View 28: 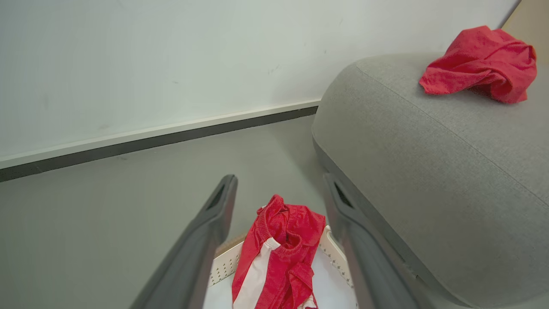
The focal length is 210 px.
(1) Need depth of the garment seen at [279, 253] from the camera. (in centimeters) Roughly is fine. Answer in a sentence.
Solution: It's about 35 centimetres away.
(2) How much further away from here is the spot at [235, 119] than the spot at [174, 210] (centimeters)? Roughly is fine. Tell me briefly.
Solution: Approximately 19 centimetres.
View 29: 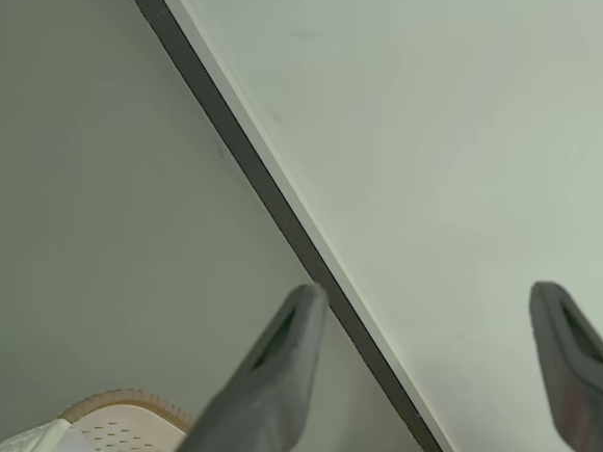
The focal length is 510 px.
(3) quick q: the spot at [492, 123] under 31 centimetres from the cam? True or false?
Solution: False.
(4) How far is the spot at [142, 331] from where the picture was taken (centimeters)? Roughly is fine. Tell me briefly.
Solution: Roughly 61 centimetres from the viewpoint.
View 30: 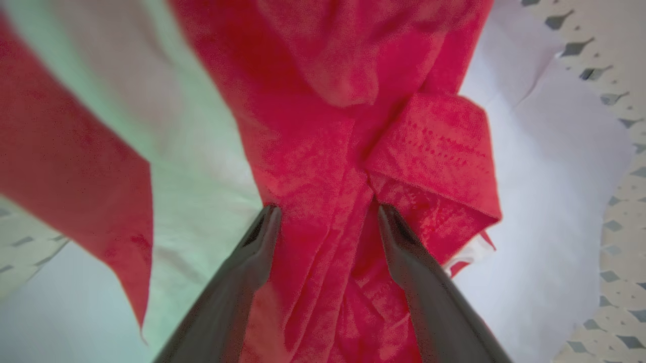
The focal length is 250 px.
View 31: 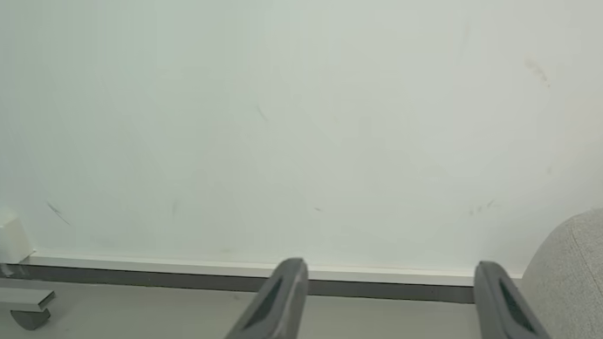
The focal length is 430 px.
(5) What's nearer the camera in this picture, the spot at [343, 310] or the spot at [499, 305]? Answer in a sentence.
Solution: It's the spot at [499, 305].
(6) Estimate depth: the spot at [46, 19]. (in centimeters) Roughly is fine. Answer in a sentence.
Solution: The depth is 80 centimetres.
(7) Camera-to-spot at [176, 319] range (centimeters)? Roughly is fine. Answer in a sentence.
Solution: Its depth is about 85 centimetres.
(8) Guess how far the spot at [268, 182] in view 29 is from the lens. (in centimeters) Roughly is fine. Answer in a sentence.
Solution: It's 83 centimetres away.
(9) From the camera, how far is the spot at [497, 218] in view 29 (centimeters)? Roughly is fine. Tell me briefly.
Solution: Approximately 72 centimetres.
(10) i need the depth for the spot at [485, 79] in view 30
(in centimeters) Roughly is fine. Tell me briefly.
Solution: About 21 centimetres from the camera.
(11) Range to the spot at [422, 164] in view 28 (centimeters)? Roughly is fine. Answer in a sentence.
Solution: I'd say 37 centimetres.
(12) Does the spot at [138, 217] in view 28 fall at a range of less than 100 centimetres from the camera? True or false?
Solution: True.
